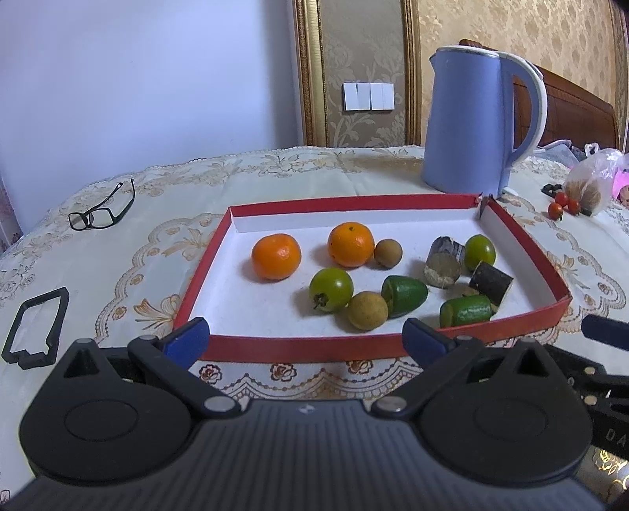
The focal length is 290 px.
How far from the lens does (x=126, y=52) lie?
25.05 inches

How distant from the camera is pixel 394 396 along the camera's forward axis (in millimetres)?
60

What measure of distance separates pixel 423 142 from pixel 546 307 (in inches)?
35.51

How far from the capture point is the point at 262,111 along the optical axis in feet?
2.810

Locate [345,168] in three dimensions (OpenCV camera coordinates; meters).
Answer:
(0.071, -0.143, 0.509)

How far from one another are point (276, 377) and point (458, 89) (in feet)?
1.355

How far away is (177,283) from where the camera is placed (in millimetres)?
268

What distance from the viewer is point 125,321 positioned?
0.225m

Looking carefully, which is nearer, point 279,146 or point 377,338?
point 377,338

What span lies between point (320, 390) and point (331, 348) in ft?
0.095

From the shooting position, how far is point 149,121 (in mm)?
780

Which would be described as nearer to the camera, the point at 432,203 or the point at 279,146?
the point at 432,203

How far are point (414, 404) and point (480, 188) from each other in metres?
0.417

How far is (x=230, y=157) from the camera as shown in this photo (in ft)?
2.049

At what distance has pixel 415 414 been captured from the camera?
55 millimetres

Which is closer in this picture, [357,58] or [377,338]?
[377,338]

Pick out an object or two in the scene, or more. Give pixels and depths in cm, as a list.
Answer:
- red tray (523,239): 24.2 cm

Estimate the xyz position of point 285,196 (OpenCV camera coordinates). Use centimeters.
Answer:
(-3.0, -7.4, 41.7)
